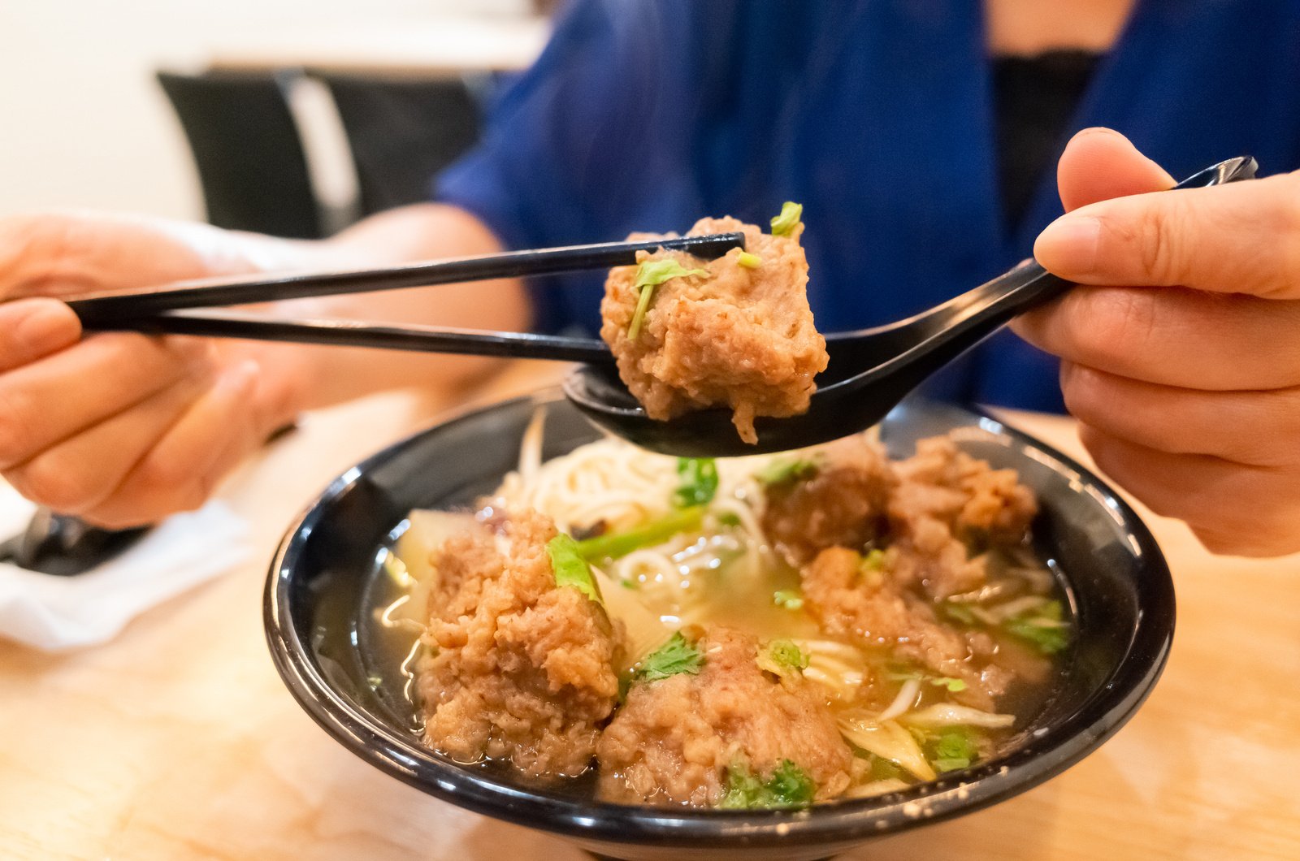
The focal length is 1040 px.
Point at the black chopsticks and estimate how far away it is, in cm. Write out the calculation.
Location: (380, 280)
Edges: (73, 306), (744, 238)
Span in pixels = sqrt((744 - 73)**2 + (306 - 238)**2) = 674 px
Real span ~ 15.1 cm
Depth = focal length * real span / span in pixels = 1040 * 15.1 / 674 = 23.3 cm
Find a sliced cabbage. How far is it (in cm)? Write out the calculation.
Location: (955, 717)
Edges: (899, 718), (1014, 720)
Span in pixels = sqrt((1014 - 899)**2 + (720 - 718)**2) = 115 px
Real span ~ 2.5 cm
Depth = focal length * real span / span in pixels = 1040 * 2.5 / 115 = 22.6 cm
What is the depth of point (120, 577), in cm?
29.6
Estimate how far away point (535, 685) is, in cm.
20.9
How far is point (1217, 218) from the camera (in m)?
0.20
